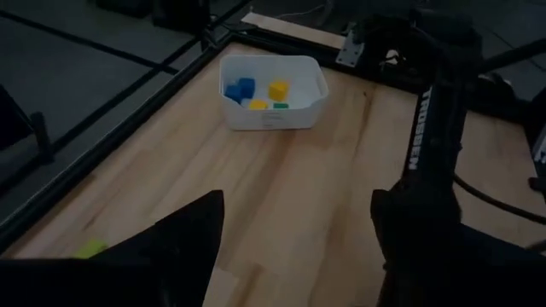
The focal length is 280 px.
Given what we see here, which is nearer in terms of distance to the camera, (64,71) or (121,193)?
(121,193)

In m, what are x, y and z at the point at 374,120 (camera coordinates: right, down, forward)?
(0.209, -0.075, 0.578)

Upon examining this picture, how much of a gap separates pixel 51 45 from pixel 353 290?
2713mm

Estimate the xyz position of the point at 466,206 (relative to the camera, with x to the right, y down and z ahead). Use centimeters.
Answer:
(32.1, 8.5, 45.9)

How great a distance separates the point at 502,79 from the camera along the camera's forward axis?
25.21 inches

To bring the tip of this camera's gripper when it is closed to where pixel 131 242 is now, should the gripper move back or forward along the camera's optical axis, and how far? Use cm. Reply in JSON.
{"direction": "back", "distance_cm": 4.5}

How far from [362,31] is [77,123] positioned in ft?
5.580

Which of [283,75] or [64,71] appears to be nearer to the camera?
[283,75]

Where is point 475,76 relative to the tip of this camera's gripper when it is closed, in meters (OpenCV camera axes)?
(0.203, -0.104, 0.181)

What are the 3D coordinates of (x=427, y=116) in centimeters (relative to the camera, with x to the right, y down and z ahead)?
(16.1, -4.2, 28.8)

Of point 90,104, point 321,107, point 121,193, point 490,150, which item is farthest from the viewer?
point 90,104

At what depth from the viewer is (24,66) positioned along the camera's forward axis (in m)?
1.910

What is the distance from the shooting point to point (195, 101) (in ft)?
1.865

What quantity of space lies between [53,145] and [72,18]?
1.538 meters

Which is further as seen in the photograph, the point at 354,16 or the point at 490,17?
the point at 490,17

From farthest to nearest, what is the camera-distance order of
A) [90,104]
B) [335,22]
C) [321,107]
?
[335,22]
[90,104]
[321,107]

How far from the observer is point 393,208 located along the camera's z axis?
0.090 m

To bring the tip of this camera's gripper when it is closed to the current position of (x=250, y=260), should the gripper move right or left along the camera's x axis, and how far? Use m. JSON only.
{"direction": "left", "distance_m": 0.043}

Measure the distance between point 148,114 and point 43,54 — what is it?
2.207 m

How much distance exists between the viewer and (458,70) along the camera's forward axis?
0.287 meters

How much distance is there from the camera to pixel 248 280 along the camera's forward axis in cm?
35.6

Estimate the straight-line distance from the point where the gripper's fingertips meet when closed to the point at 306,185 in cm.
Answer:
35.4

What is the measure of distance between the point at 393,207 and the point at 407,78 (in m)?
0.658

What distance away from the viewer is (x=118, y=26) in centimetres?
235.4

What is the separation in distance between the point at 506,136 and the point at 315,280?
1.749ft

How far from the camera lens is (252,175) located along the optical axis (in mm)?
463

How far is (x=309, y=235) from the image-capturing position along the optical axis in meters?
0.403
